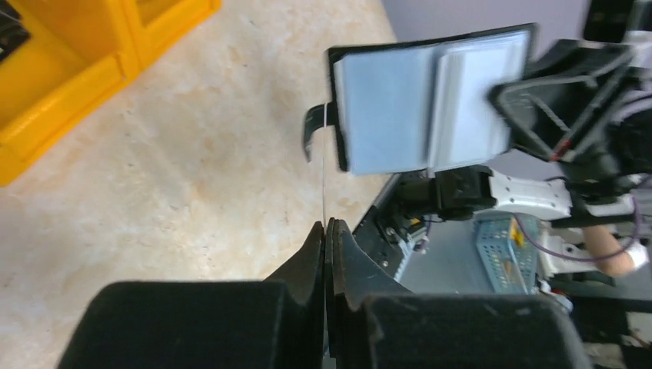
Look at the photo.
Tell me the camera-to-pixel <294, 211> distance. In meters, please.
0.401 metres.
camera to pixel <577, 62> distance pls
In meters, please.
0.281 metres.
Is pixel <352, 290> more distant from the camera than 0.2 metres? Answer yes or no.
No.
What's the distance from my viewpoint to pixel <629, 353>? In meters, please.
3.395 metres.
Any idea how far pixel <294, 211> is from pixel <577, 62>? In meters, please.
0.314 metres.
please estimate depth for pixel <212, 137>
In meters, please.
0.333 metres.
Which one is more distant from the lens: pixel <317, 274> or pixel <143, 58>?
Pixel <143, 58>.
